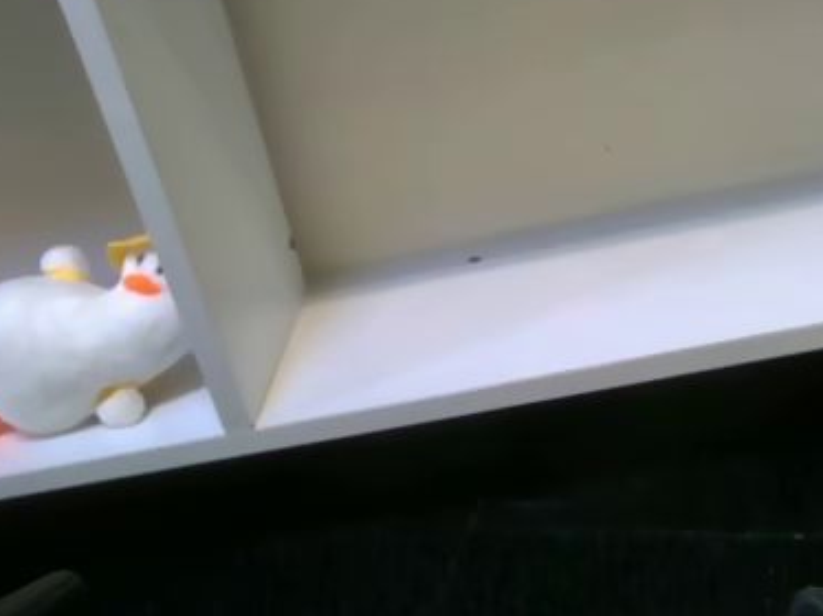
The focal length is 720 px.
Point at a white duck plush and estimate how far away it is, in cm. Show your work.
Position in the image: (69, 342)
Endpoints: (14, 280), (42, 433)
Span in the image = sqrt((42 - 14)**2 + (433 - 280)**2) = 156 px
Real span ~ 7.5 cm
Depth = focal length * real span / span in the image = 720 * 7.5 / 156 = 34.6 cm
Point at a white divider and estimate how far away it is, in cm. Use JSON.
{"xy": [146, 14], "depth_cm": 28.8}
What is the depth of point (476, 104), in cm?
44.3
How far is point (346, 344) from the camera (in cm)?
38.1
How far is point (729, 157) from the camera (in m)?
0.464
